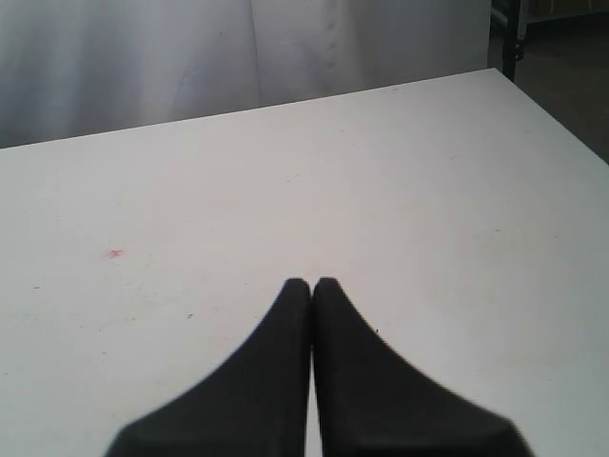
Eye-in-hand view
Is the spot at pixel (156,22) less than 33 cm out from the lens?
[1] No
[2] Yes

[1] No

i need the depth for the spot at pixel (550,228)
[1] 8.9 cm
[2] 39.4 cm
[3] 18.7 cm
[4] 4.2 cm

[2] 39.4 cm

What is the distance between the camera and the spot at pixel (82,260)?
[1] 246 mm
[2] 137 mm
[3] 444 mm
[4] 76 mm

[3] 444 mm

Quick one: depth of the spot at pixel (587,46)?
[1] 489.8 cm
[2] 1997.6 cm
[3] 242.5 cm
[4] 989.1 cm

[3] 242.5 cm

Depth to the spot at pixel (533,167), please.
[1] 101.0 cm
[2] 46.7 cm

[2] 46.7 cm

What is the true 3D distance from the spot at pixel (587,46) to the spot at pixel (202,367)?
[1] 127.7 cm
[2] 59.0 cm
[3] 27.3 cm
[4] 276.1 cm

[4] 276.1 cm

